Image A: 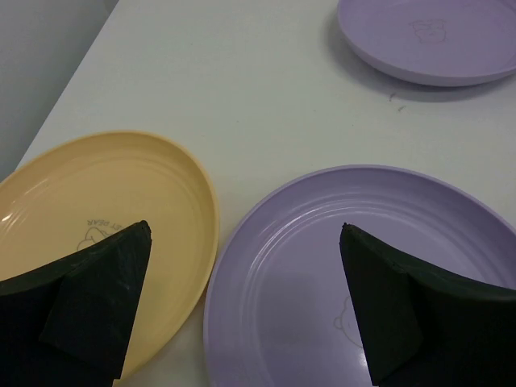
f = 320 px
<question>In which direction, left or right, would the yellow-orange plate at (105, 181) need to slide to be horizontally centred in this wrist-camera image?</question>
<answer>right</answer>
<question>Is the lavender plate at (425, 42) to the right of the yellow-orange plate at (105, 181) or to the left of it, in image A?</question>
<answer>right</answer>
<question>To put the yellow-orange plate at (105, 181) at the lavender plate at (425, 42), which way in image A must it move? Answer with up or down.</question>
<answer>up</answer>
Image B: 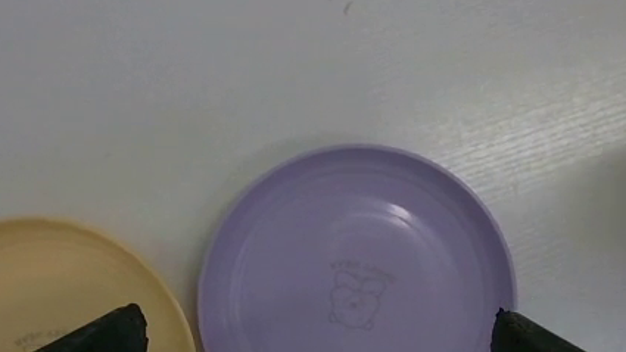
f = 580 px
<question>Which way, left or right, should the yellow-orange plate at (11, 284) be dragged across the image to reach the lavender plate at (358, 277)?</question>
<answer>right</answer>
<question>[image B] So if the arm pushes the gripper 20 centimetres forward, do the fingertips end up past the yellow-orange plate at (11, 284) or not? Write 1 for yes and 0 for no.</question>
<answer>1</answer>
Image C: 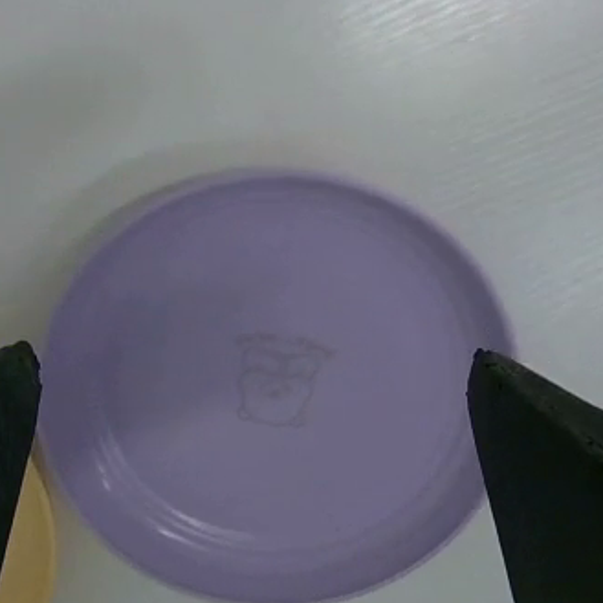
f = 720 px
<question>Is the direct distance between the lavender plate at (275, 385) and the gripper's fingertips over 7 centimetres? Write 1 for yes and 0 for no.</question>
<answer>1</answer>
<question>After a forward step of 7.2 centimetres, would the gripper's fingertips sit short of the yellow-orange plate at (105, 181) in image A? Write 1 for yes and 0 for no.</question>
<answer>1</answer>
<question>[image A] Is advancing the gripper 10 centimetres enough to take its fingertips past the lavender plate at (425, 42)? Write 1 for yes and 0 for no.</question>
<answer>0</answer>
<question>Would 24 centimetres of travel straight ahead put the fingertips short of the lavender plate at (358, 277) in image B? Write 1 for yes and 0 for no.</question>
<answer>0</answer>
